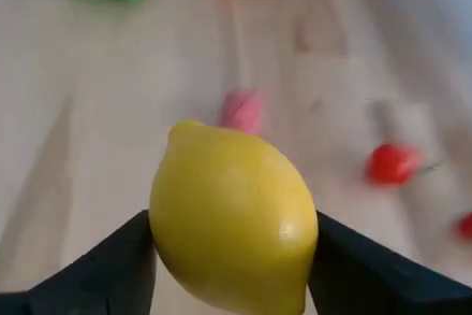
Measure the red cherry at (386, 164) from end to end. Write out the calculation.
Physical size ~ 2.8 cm
Edges: (369, 164), (419, 164)
Size in the image = 419 - 369 = 50 px
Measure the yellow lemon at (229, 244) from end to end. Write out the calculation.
Physical size ~ 4.3 cm
Edges: (214, 306), (255, 137)
Size in the image = sqrt((255 - 214)**2 + (306 - 137)**2) = 174 px
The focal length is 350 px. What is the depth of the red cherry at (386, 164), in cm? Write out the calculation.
Depth = focal length * physical size / size in the image = 350 * 2.8 / 50 = 19.6 cm
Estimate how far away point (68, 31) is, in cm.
22.9
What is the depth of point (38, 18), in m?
0.231
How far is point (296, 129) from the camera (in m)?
0.217
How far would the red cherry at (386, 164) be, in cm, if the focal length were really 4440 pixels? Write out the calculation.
Depth = focal length * physical size / size in the image = 4440 * 2.8 / 50 = 248.6 cm
